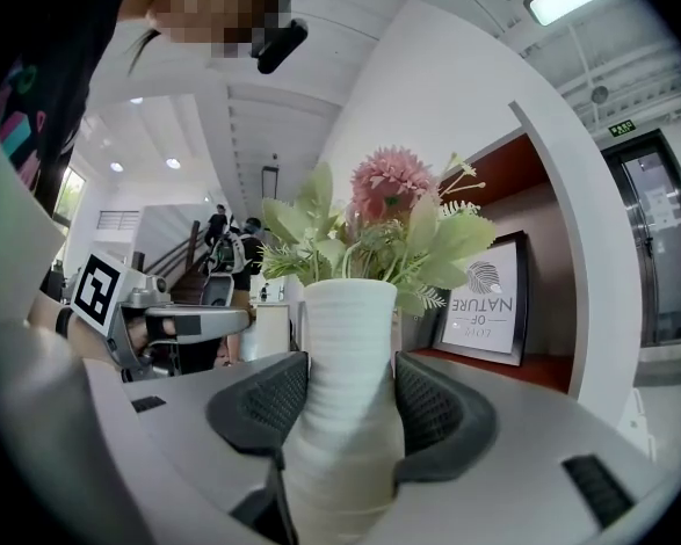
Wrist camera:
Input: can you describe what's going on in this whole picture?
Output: a white ribbed vase with a pink flower and green leaves sits between two dark gripper jaws. to the right there's a reddish-brown shelf recess with a framed print in it, and a glass door beyond. people and a staircase are in the background on the left, and part of someone in a dark patterned top shows at the upper left.
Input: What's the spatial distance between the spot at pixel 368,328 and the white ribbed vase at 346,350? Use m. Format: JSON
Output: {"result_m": 0.018}
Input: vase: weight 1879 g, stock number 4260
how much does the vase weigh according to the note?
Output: the vase weighs 1879 g.
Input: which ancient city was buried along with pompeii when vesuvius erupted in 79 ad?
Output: herculaneum was also buried in that eruption.
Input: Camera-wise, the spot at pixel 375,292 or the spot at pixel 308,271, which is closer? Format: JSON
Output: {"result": "spot at pixel 375,292"}
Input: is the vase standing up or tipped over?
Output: standing upright
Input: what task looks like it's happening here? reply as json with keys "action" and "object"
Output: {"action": "gripping or placing", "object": "vase with flowers"}
